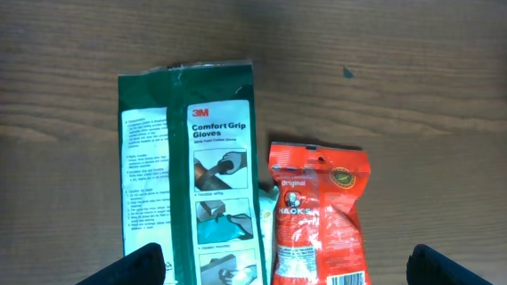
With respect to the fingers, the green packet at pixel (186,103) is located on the left.
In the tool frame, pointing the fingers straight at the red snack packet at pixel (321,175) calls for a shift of 4 centimetres to the right and 8 centimetres down.
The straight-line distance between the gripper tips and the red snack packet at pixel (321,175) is 21 centimetres.
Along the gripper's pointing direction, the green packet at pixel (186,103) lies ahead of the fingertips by 21 centimetres.
